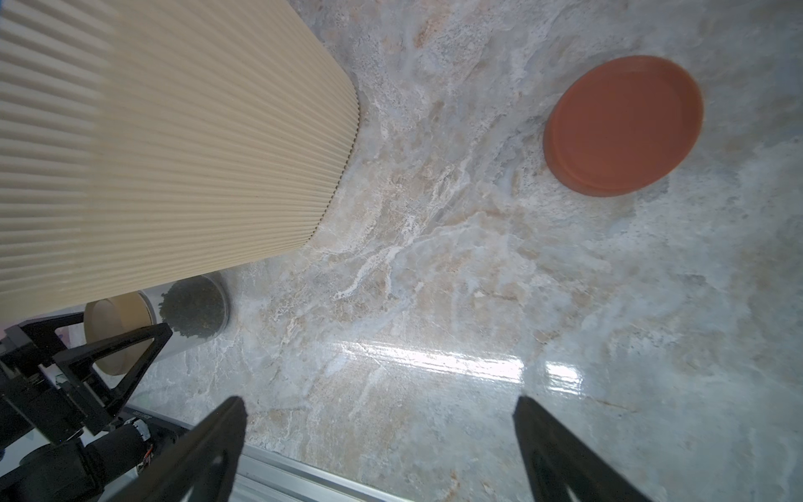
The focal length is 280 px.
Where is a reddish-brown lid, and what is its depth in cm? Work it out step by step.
Location: (625, 119)
Opposite edges: (587, 72), (658, 179)
Apparent size = sqrt((658 - 587)^2 + (179 - 72)^2) = 128 px
Actual size: about 8.3 cm
Distance = focal length * actual size / apparent size = 280 * 8.3 / 128 = 18.2 cm
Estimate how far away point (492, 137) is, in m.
0.235
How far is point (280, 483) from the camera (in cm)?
35.7
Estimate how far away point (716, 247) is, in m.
0.189
